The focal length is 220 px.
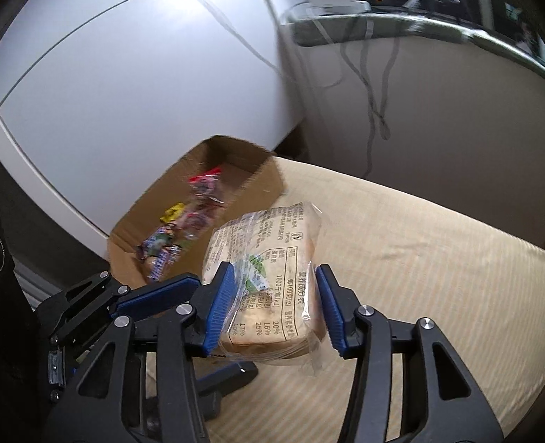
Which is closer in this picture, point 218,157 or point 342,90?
point 218,157

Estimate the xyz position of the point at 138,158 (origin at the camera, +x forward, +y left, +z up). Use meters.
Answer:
(0.324, 0.244, 0.111)

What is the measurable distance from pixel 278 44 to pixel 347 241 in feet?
1.77

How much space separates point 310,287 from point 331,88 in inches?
22.18

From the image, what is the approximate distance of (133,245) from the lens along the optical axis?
1.041 feet

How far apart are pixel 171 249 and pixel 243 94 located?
1.259 feet

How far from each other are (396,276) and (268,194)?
17.9 cm

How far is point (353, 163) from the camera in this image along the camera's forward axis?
2.111ft

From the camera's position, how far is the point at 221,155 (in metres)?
0.37

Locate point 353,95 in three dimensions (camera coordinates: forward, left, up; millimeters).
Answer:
(458, -210, 323)

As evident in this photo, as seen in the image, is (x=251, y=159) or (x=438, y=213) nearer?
(x=438, y=213)

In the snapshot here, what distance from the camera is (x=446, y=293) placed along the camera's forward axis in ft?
0.50

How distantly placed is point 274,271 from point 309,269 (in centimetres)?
1.7

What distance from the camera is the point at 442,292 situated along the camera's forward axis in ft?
0.51

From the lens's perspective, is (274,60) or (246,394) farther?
(274,60)

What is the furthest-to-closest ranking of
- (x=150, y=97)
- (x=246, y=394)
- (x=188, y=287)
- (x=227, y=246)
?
(x=150, y=97)
(x=246, y=394)
(x=227, y=246)
(x=188, y=287)

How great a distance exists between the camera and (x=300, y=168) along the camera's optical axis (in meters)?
0.31

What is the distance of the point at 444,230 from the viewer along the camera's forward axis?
18.5 cm

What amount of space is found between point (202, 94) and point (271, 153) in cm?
25.4

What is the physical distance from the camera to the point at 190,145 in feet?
1.31

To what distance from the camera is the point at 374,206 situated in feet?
0.77

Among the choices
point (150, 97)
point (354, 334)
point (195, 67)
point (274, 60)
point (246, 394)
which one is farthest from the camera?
point (274, 60)

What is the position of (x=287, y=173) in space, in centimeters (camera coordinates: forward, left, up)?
(31.4, -2.2, 7.2)
